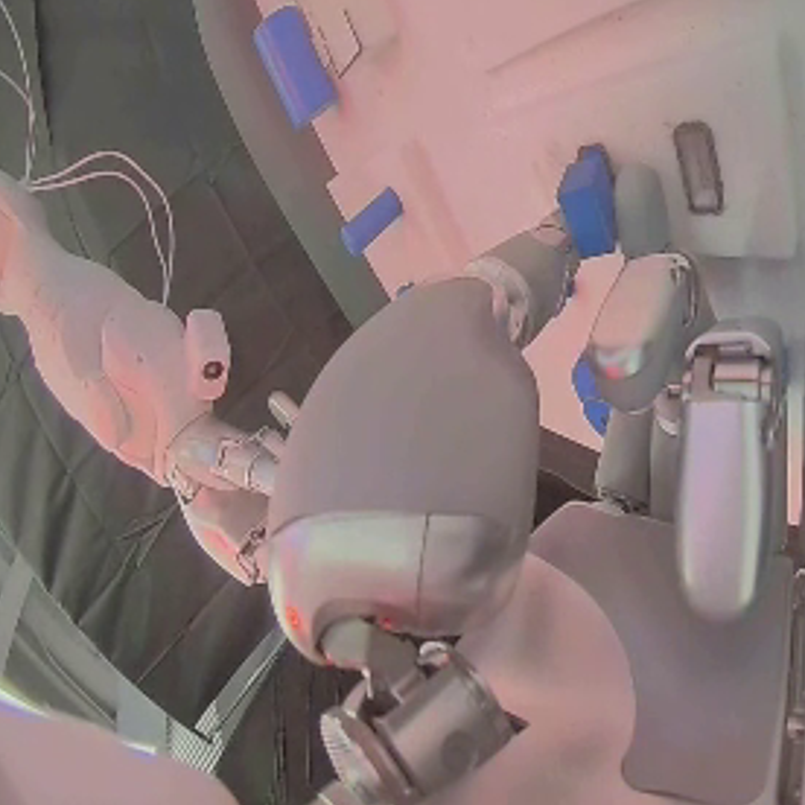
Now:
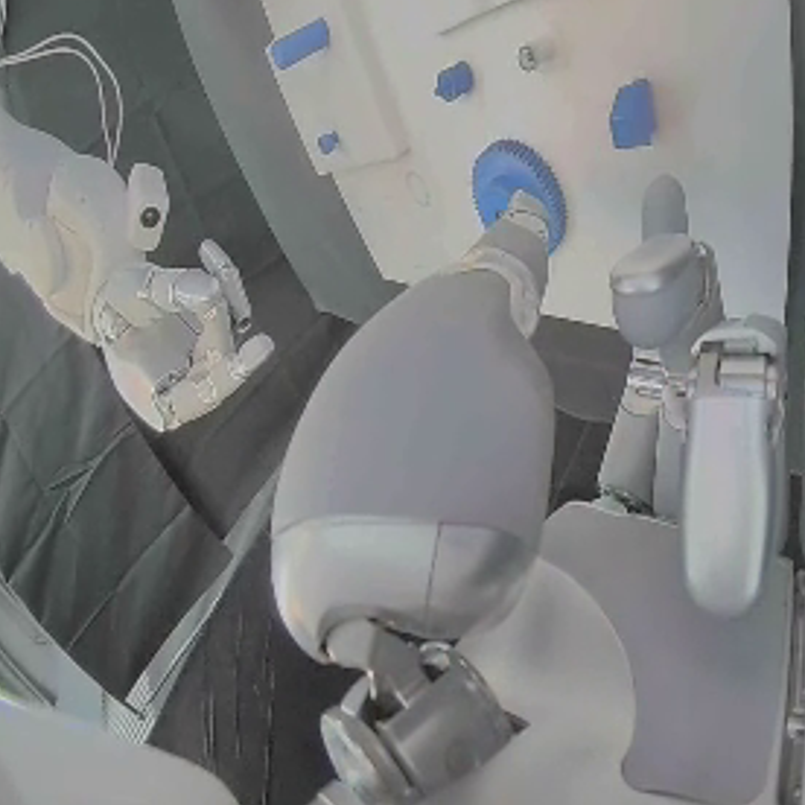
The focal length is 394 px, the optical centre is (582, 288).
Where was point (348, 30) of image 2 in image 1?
[423, 205]
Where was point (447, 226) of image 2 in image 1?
[545, 387]
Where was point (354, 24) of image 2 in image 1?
[432, 202]
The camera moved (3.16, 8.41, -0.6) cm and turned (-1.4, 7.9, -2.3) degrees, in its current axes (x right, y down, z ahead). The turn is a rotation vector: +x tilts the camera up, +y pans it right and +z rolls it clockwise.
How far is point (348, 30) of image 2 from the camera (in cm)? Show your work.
Same point in image 1: (423, 205)
Lens distortion: too large to triangulate
Estimated depth ≈ 20.1 cm
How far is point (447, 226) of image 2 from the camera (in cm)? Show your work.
Same point in image 1: (545, 387)
Lens distortion: too large to triangulate
Estimated depth ≈ 27.5 cm
